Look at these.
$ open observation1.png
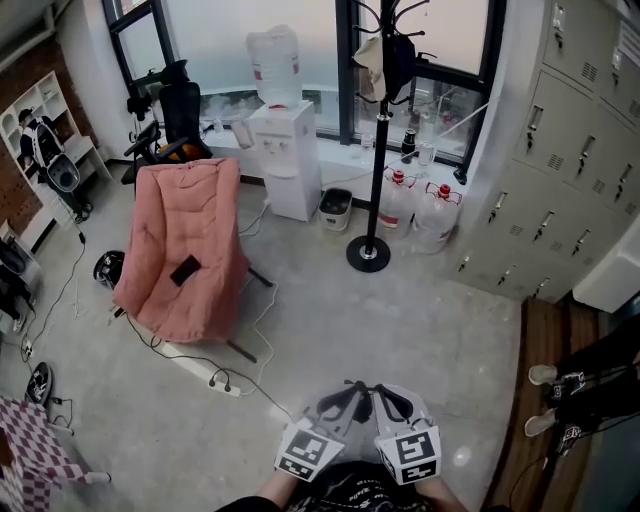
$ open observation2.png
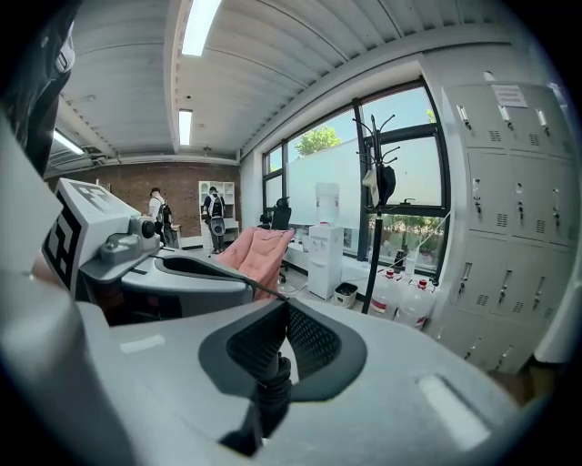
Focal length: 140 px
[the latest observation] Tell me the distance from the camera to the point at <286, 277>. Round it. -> The point at <286, 277> lies at roughly 200 centimetres from the camera.
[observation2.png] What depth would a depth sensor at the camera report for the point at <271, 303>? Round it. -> Along the camera's viewing axis, the point at <271, 303> is 10 centimetres out.
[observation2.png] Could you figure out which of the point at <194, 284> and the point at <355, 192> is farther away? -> When the point at <194, 284> and the point at <355, 192> are compared by camera distance, the farther is the point at <355, 192>.
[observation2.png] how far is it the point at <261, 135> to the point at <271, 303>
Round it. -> The point at <261, 135> and the point at <271, 303> sit about 337 centimetres from each other.
